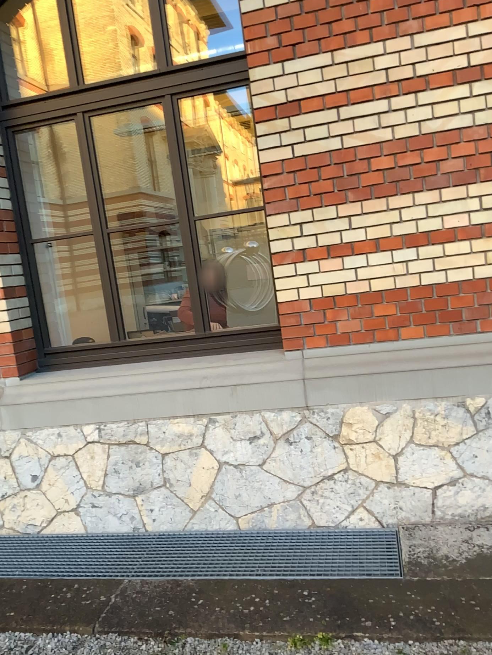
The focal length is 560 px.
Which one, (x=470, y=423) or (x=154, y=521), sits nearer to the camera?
(x=470, y=423)

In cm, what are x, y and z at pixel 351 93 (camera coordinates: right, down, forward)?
(55, -123, 294)

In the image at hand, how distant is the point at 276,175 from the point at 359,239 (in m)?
0.57

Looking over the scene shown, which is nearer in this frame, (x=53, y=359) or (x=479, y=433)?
(x=479, y=433)

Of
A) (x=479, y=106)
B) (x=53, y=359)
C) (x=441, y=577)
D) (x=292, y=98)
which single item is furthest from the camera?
(x=53, y=359)

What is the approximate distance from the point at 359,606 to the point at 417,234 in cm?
182

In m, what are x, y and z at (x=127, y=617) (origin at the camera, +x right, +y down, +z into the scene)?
(-0.54, 1.32, 2.58)

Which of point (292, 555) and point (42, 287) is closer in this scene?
point (292, 555)

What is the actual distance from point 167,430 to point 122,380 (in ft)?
1.36

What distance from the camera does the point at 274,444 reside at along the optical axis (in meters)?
3.20

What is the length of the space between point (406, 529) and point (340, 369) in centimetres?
92

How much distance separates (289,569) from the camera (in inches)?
110

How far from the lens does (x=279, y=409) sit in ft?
10.4

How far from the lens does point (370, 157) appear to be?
297cm

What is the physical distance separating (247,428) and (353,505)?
2.39 ft

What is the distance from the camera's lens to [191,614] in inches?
99.3

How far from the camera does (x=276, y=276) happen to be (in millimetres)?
3174

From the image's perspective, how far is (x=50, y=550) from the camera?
3.24 metres

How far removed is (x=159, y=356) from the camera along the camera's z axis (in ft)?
11.4

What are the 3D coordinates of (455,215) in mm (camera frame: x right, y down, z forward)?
(1086, -582, 2913)

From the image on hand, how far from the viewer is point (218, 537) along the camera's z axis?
3.18m

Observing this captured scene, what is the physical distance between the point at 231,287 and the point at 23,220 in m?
1.50

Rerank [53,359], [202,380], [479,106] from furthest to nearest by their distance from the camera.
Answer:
[53,359], [202,380], [479,106]
